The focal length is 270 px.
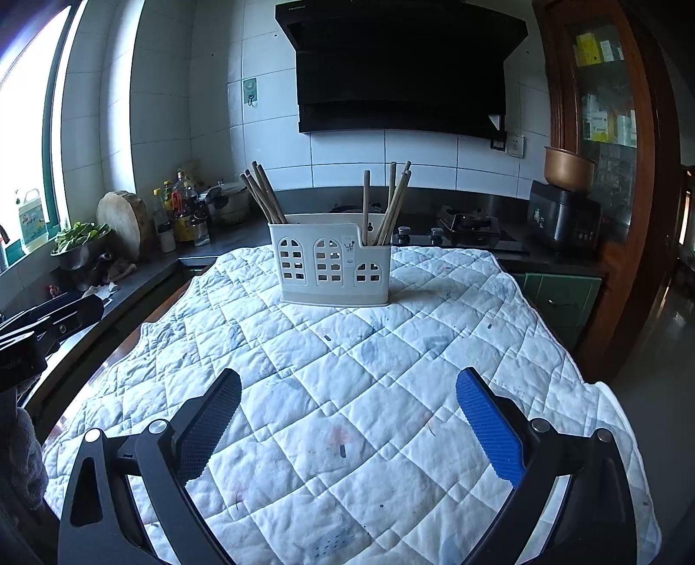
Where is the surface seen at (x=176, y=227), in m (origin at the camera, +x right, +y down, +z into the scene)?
(-0.666, -0.269, 0.869)

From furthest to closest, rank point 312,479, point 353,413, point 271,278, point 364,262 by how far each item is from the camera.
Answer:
1. point 271,278
2. point 364,262
3. point 353,413
4. point 312,479

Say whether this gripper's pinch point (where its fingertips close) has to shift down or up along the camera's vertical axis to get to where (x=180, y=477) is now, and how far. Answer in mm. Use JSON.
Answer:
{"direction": "down", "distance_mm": 16}

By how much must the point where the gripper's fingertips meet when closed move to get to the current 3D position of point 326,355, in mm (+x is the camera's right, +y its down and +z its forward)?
(-28, 43, 220)

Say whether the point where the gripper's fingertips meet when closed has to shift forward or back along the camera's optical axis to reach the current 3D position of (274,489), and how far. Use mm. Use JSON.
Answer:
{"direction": "forward", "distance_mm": 57}

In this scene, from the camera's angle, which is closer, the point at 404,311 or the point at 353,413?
the point at 353,413

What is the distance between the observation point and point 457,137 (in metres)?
0.959

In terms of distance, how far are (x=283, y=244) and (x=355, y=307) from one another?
0.520 feet

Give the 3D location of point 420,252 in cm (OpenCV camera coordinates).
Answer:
(18.7, -11.0, 65.1)

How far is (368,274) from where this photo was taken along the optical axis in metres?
0.423

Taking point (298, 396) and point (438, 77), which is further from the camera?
point (438, 77)

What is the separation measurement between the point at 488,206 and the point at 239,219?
1132 millimetres

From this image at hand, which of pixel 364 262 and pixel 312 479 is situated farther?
pixel 364 262

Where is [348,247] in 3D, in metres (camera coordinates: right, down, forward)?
(0.003, -0.072, 0.399)

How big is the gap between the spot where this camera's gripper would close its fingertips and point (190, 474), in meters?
0.088

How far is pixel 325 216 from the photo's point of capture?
43.9 centimetres

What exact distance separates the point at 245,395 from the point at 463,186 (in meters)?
1.197

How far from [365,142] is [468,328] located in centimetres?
97.4

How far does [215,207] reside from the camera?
927 millimetres

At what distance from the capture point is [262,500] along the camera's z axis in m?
0.175

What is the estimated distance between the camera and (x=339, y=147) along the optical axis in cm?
105.4

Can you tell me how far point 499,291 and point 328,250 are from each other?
0.342 metres

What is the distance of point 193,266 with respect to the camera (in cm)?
80.4

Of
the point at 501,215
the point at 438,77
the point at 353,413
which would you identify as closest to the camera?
the point at 353,413

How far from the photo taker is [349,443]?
0.233 m

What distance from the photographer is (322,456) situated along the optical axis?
22.0 cm

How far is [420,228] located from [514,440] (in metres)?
0.935
